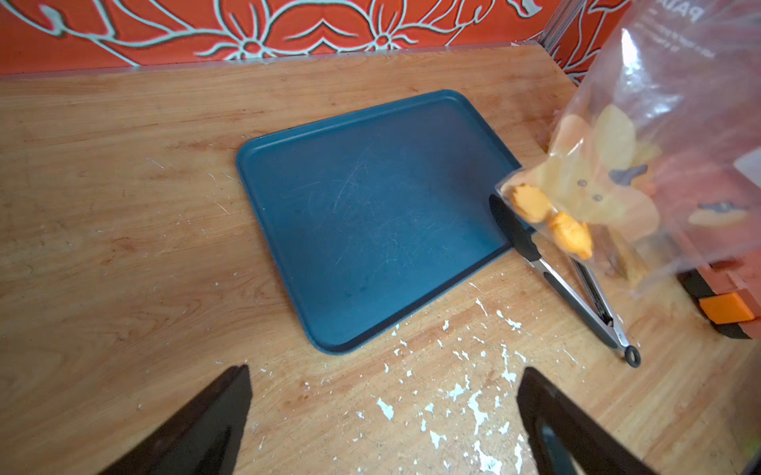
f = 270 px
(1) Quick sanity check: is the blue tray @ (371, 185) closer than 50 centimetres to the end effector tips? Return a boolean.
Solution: true
